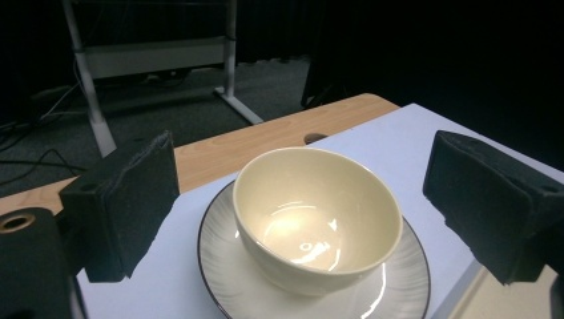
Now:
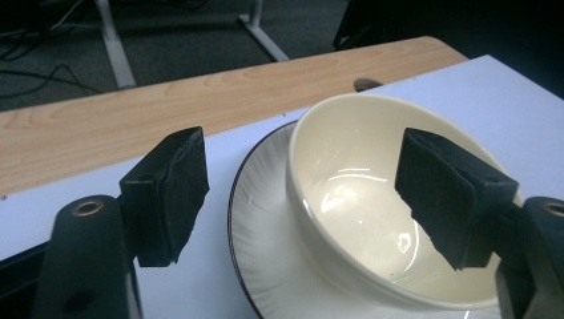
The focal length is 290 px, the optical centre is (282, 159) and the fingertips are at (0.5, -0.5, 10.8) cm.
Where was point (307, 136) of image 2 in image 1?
[250, 181]
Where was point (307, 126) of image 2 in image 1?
[249, 174]
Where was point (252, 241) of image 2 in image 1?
[219, 264]
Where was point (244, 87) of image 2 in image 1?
[213, 152]
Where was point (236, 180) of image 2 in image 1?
[202, 221]
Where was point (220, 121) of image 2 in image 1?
[193, 181]
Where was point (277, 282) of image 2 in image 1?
[238, 291]
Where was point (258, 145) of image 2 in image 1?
[220, 193]
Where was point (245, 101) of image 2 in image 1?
[214, 163]
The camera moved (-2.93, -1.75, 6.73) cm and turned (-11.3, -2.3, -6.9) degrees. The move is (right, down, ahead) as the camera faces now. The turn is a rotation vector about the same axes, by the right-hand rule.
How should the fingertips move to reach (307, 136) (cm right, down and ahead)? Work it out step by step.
In image 1: (250, 181)
Lens distortion: small
Without the rotation = (250, 181) rotated by (11.3, 2.3, 6.9) degrees = (263, 120)
Shift in x = 263 - 307 = -44 px
Pixels from centre = 263 - 282 = -19 px
Depth = (focal length · move right - pixels from centre · move ahead) / shift = (290 · (-2.93) - (-19) · 6.73) / (-44) = (-849.7 - (-127.87)) / (-44) = -721.83 / (-44) = 16.4 cm
Right of the camera = (x - centre x) · depth / focal length = (307 - 282) · 16.4 / 290 = 1.4 cm
Down from the camera = (y - centre y) · depth / focal length = (136 - 159) · 16.4 / 290 = -1.3 cm
Offset = (right, down, depth) - fingertips = (1.4, -1.3, 16.4) - (0.5, -0.5, 10.8) = (0.9, -0.8, 5.6) cm
Is that point where the fingertips would close? no
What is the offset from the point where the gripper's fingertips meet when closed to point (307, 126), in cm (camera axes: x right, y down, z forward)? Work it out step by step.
In image 1: (249, 174)
Lens distortion: small
Without the rotation = (249, 174) rotated by (11.3, 2.3, 6.9) degrees = (262, 113)
Shift in x = 262 - 307 = -45 px
Pixels from centre = 262 - 282 = -20 px
Depth = (focal length · move right - pixels from centre · move ahead) / shift = (290 · (-2.93) - (-20) · 6.73) / (-45) = (-849.7 - (-134.6)) / (-45) = -715.1 / (-45) = 15.9 cm
Right of the camera = (x - centre x) · depth / focal length = (307 - 282) · 15.9 / 290 = 1.4 cm
Down from the camera = (y - centre y) · depth / focal length = (126 - 159) · 15.9 / 290 = -1.8 cm
Offset = (right, down, depth) - fingertips = (1.4, -1.8, 15.9) - (0.5, -0.5, 10.8) = (0.9, -1.3, 5.1) cm
Is that point where the fingertips would close? no
